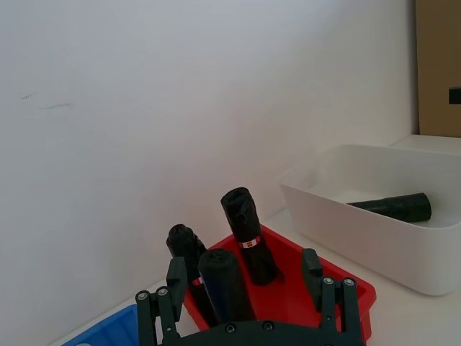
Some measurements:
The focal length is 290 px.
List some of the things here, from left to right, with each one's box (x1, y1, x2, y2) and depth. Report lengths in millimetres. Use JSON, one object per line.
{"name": "blue plastic bin", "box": [63, 305, 139, 346], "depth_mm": 385}
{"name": "black cylindrical roll", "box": [166, 224, 218, 327], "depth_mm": 356}
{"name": "red plastic bin", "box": [184, 226, 376, 341], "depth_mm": 415}
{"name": "black cylindrical roll", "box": [198, 249, 256, 323], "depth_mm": 274}
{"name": "black cylindrical roll", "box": [221, 187, 278, 285], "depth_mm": 393}
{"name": "white plastic bin", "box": [280, 145, 461, 296], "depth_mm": 323}
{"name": "black cylindrical roll", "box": [349, 192, 431, 222], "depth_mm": 460}
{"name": "brown cardboard box", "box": [416, 0, 461, 137], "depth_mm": 673}

